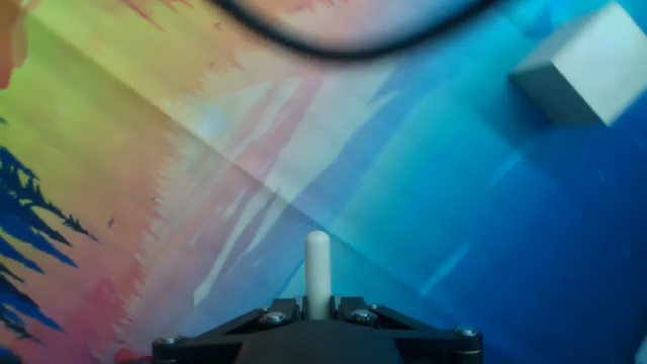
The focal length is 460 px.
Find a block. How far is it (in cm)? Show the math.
Location: (580, 76)
Edge pixels: (555, 32), (629, 106)
Span in pixels = sqrt((629 - 555)**2 + (106 - 32)**2) = 105 px
Real span ~ 7.4 cm
Distance from the camera = focal length * real span / span in pixels = 460 * 7.4 / 105 = 32.4 cm
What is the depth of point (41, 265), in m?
0.330
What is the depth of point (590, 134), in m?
0.363
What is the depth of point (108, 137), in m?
0.329
